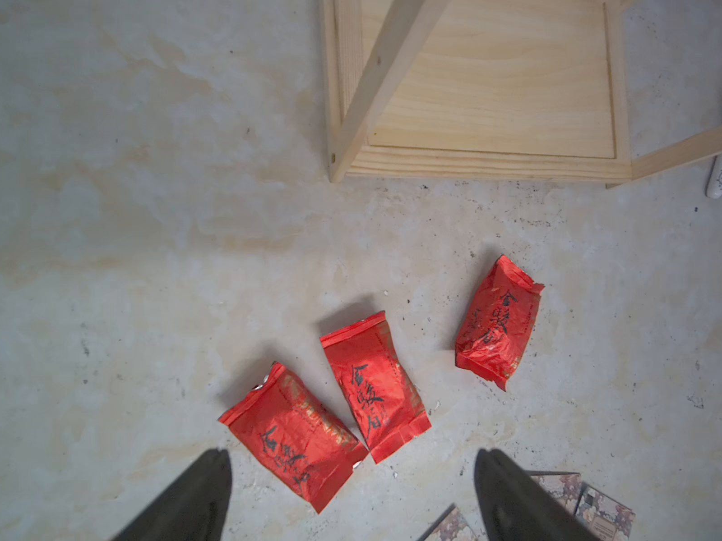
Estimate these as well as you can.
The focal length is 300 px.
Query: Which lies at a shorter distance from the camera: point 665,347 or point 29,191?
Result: Point 29,191
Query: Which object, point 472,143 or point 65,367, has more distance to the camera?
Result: Point 472,143
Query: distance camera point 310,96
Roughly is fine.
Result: 10 inches
